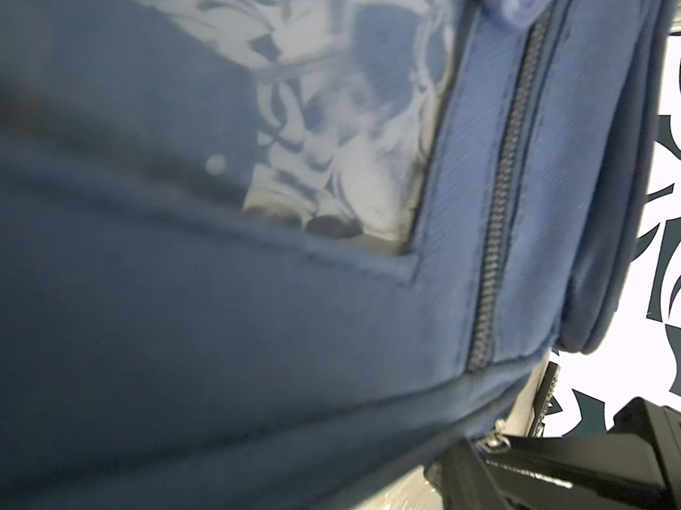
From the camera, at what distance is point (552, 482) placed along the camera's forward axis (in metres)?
0.108

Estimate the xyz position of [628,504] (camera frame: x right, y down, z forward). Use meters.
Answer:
(0.094, 0.077, 0.106)

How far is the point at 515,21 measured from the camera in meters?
0.071

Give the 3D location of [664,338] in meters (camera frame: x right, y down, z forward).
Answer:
(0.562, 0.136, 0.557)

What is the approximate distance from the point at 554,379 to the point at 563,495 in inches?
23.12

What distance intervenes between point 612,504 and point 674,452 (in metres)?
0.037

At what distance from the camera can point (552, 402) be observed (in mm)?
684

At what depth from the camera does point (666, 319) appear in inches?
21.83

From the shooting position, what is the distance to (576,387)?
2.141ft

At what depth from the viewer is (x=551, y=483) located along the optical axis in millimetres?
108

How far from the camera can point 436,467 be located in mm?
89

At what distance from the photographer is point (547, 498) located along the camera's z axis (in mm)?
105

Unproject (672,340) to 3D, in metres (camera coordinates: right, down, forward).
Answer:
(0.570, 0.138, 0.549)

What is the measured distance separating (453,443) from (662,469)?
0.088 metres

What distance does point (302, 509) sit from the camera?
0.076 meters
